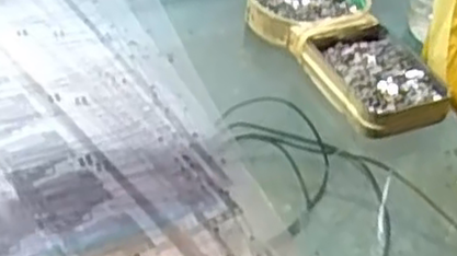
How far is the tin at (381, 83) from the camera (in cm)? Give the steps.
Edges: (322, 28), (422, 127)
True size ~ 8.7 cm
Size in pixels = sqrt((422 - 322)**2 + (127 - 28)**2) = 141 px
Focal length ~ 790 px
Depth = focal length * true size / size in pixels = 790 * 8.7 / 141 = 48.7 cm
